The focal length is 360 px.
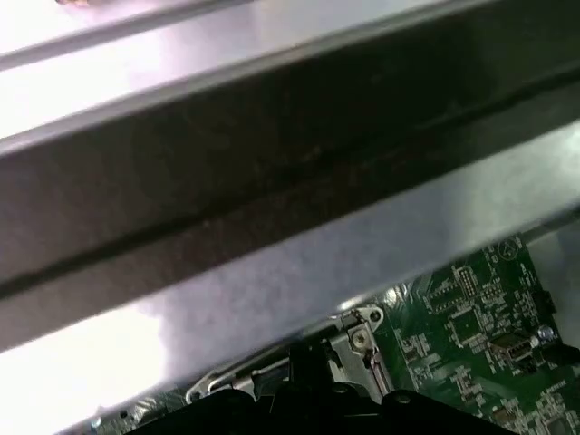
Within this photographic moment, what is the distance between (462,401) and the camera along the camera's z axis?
18.7cm

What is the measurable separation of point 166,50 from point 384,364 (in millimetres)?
202

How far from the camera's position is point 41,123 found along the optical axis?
182 millimetres

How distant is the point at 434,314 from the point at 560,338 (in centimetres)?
7.7

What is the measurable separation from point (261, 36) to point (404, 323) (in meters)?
0.18

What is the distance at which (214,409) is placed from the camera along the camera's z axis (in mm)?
95

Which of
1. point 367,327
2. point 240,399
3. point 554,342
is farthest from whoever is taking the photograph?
point 554,342

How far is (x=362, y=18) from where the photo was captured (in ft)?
0.69

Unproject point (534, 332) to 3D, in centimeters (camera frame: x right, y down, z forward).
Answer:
(13.5, 6.1, 19.6)

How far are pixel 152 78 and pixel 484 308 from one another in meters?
0.22

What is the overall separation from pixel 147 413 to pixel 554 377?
214mm

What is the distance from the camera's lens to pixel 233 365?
0.551 feet

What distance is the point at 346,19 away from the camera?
21.1 cm

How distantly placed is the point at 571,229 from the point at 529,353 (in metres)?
0.09

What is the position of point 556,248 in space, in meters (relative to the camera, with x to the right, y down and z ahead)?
(0.164, 0.017, 0.217)

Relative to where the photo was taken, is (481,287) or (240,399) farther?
(481,287)

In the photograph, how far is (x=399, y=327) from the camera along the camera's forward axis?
0.602 ft

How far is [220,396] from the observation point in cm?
10.1

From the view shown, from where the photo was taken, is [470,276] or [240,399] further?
[470,276]

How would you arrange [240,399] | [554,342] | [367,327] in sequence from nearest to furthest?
[240,399] → [367,327] → [554,342]

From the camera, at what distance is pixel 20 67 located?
18.2cm

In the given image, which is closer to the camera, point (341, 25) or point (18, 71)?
point (18, 71)

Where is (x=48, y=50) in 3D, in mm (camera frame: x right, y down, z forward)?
(-124, -89, 184)
